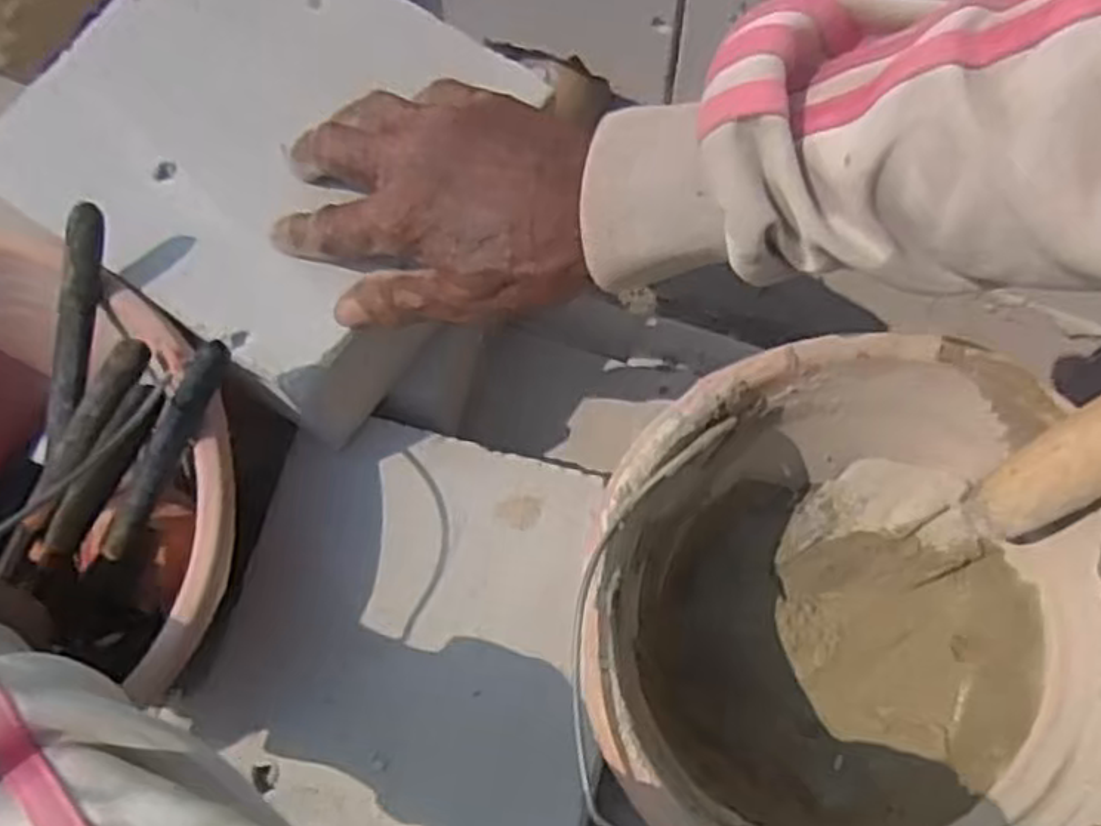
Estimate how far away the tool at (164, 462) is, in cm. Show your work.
Edge pixels: (220, 343), (106, 561)
Actual size across the line of sight ≈ 11.1 cm
Size in the image = √((220 - 106)² + (561 - 343)²) = 246 px
Focal length ≈ 960 px
Distance = focal length · actual size / size in the image = 960 · 11.1 / 246 = 43.3 cm
